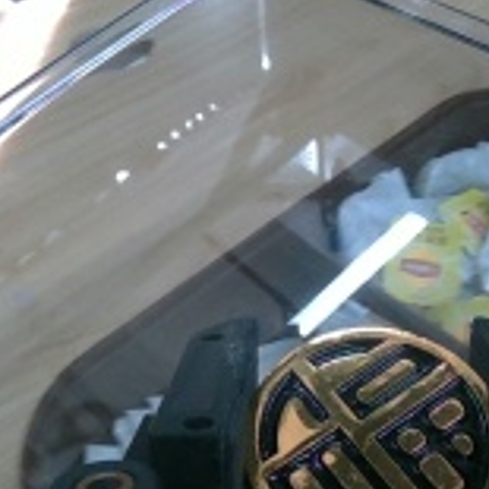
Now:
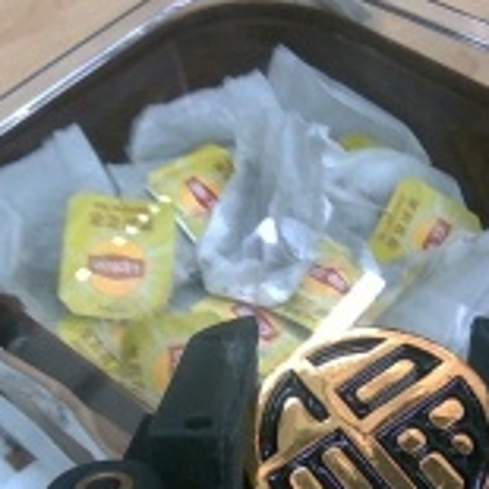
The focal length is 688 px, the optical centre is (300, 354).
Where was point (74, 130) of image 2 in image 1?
[395, 171]
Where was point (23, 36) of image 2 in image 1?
[286, 102]
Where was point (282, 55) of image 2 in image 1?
out of view
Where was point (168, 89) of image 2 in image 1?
[446, 147]
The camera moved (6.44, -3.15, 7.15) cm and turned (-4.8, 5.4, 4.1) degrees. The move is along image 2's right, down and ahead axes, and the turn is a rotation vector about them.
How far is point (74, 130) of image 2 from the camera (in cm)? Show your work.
Match in image 1: (395, 171)
Lens distortion: small
With the camera's turn undone = (395, 171) rotated by (4.8, -5.4, -4.1) degrees = (316, 105)
Parallax in x = 316 - 74 = 242 px
Pixels from centre = 316 - 300 = 16 px
Depth = (focal length * move right - pixels from centre * move ahead) / parallax = (688 * 6.44 - 16 * 7.15) / 242 = (4430.72 - 114.4) / 242 = 4316.32 / 242 = 17.8 cm
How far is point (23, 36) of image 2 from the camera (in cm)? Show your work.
Match in image 1: (286, 102)
Lens distortion: small
With the camera's turn undone = (286, 102) rotated by (4.8, -5.4, -4.1) degrees = (198, 36)
Parallax in x = 198 - 23 = 175 px
Pixels from centre = 198 - 300 = -102 px
Depth = (focal length * move right - pixels from centre * move ahead) / parallax = (688 * 6.44 - (-102) * 7.15) / 175 = (4430.72 - (-729.3)) / 175 = 5160.02 / 175 = 29.5 cm
